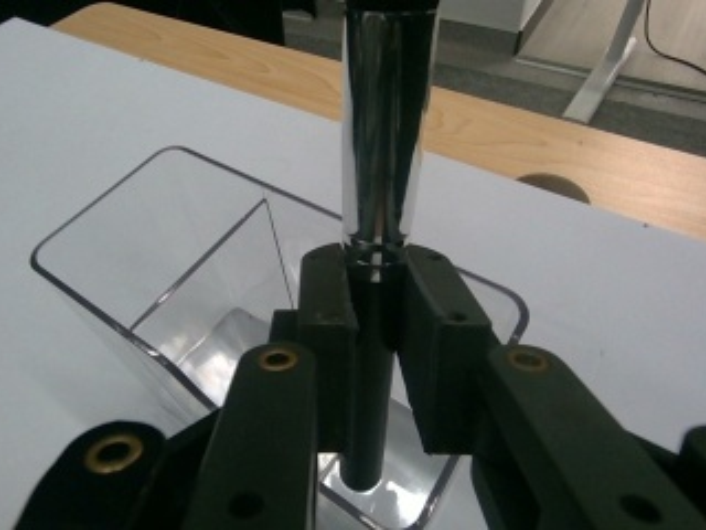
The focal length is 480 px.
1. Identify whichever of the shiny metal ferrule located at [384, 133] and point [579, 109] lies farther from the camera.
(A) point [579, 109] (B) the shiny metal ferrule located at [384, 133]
A
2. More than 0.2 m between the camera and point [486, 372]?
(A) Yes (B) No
B
